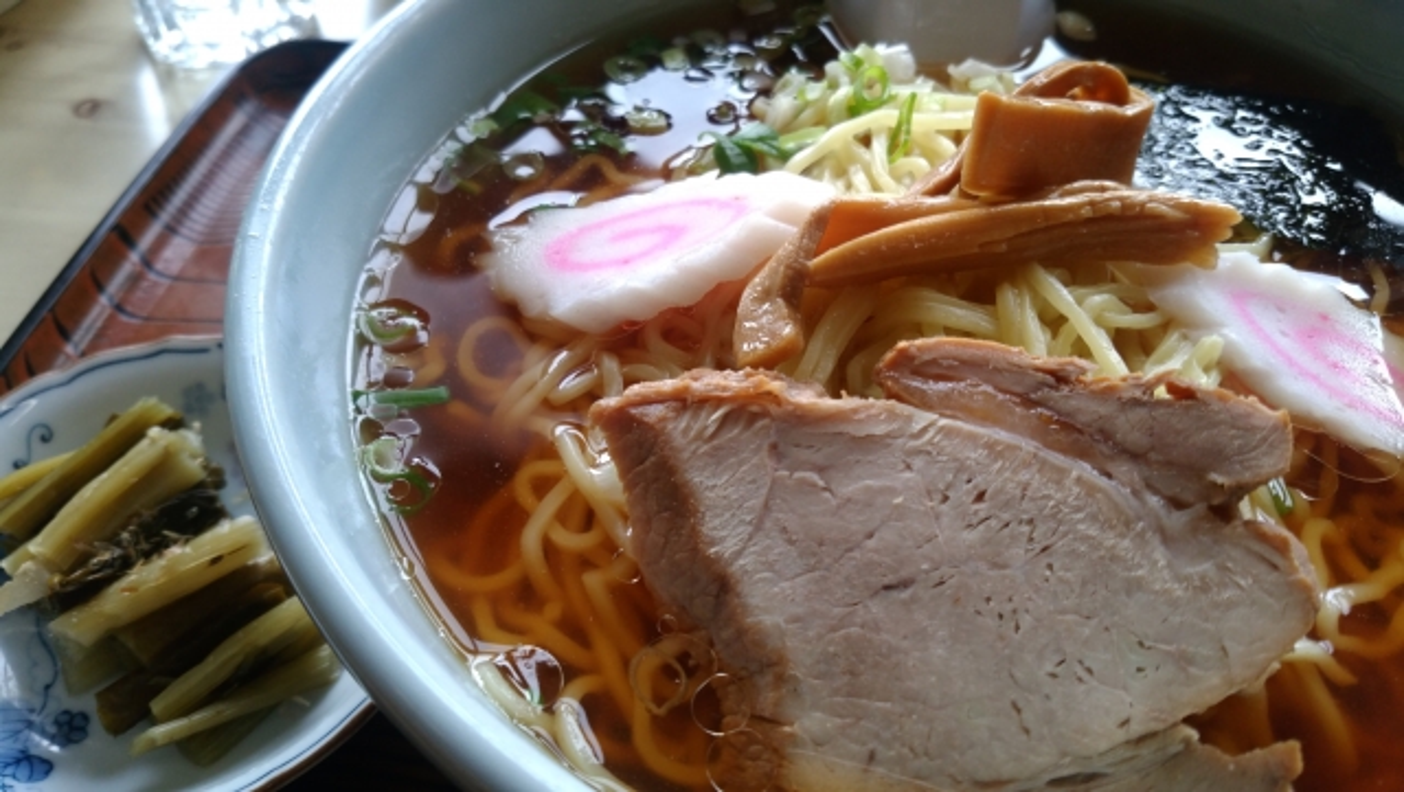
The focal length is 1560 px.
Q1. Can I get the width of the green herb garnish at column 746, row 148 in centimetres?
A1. ~0.8 centimetres

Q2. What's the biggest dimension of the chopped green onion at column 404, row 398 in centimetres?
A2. ~1.4 centimetres

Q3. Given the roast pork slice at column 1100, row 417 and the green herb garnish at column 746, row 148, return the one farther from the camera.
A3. The green herb garnish

